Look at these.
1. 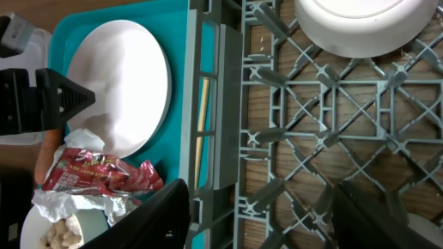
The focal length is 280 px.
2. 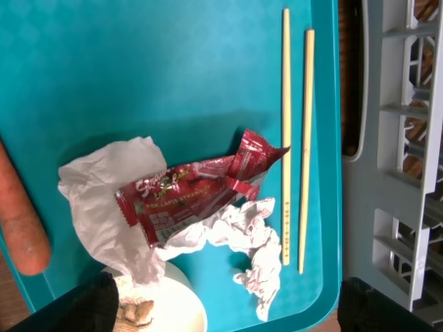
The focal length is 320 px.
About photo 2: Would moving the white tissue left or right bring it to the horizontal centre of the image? right
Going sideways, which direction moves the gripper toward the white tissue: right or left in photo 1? left
